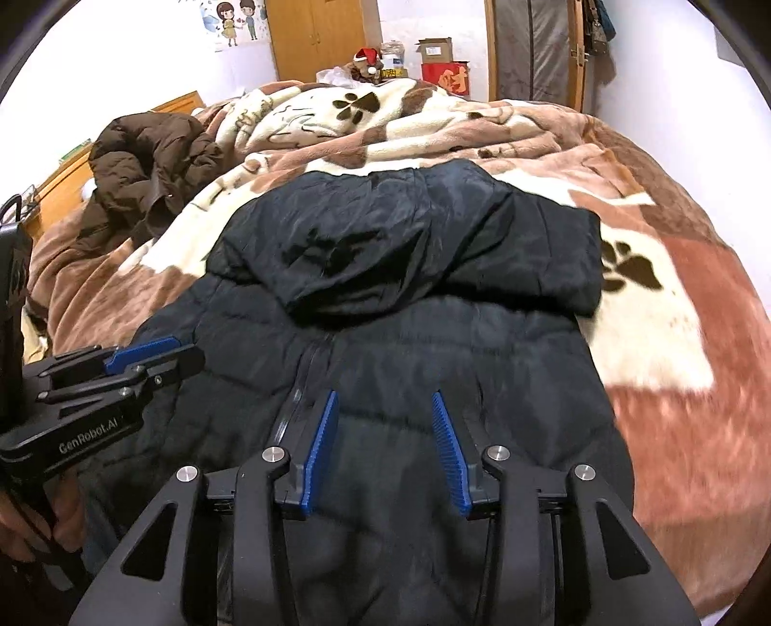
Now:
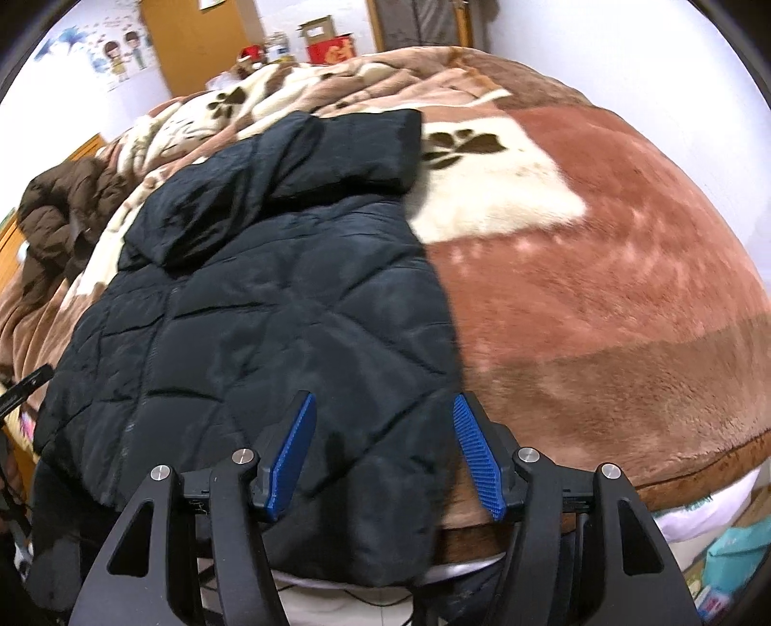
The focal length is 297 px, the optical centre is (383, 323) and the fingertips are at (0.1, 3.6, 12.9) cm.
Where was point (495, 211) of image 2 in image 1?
[653, 367]
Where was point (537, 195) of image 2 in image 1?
[682, 355]
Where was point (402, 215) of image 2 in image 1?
[588, 355]
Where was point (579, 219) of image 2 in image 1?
[706, 390]
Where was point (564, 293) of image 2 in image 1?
[683, 466]
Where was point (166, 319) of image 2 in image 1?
[294, 393]
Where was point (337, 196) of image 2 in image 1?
[523, 303]
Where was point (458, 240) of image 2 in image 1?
[618, 388]
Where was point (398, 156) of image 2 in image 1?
[591, 279]
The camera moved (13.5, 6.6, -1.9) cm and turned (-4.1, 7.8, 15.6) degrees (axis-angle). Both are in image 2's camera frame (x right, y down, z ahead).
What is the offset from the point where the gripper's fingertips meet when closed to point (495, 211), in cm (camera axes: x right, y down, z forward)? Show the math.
In image 1: (653, 367)
Lens distortion: too large to triangulate
Depth ≈ 26.6 cm
Right of the camera ≈ 11.1 cm
Down from the camera ≈ -11.1 cm
From the fingertips = (right, down, depth) - fingertips = (11.1, -11.1, 26.6) - (0.1, 3.6, 12.9) = (11.0, -14.7, 13.7) cm
Would the fingertips close on that exact spot? no
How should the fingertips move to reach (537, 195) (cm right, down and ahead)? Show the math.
In image 1: (682, 355)
Lens distortion: too large to triangulate
Depth ≈ 25.7 cm
Right of the camera ≈ 15.9 cm
Down from the camera ≈ -13.2 cm
From the fingertips = (right, down, depth) - fingertips = (15.9, -13.2, 25.7) - (0.1, 3.6, 12.9) = (15.8, -16.8, 12.8) cm
Would the fingertips close on that exact spot? no
